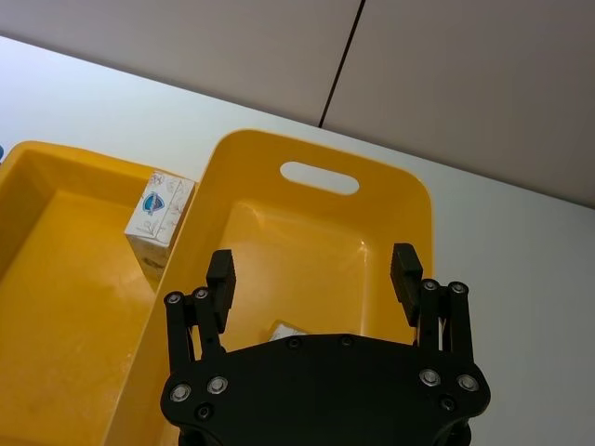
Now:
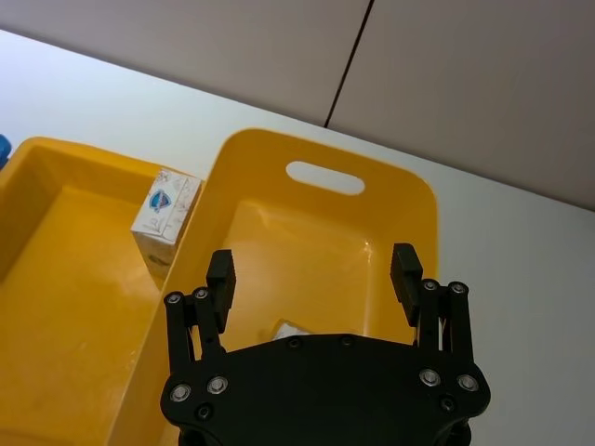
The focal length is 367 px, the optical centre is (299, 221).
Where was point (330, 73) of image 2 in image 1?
[323, 73]
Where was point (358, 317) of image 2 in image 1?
[356, 317]
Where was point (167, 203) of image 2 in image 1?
[161, 205]
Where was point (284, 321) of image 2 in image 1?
[280, 322]
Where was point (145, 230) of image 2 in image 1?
[139, 233]
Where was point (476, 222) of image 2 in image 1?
[471, 220]
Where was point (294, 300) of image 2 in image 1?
[290, 301]
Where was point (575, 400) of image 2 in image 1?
[571, 396]
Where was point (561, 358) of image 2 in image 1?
[558, 354]
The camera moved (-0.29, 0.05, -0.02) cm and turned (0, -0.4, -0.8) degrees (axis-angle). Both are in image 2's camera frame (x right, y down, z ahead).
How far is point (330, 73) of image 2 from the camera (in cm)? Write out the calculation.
Same point in image 1: (323, 73)
Lens distortion: small
With the camera's turn undone = (323, 73) rotated by (0, 0.4, 0.8) degrees = (328, 73)
Shift in x = 328 - 330 = -2 px, too small to triangulate
Depth: about 43.0 cm
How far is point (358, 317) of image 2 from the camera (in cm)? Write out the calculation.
Same point in image 1: (356, 317)
Lens distortion: small
With the camera's turn undone = (356, 317) rotated by (0, 0.4, 0.8) degrees = (357, 318)
Shift in x = 357 - 358 = -1 px, too small to triangulate
Depth: about 39.8 cm
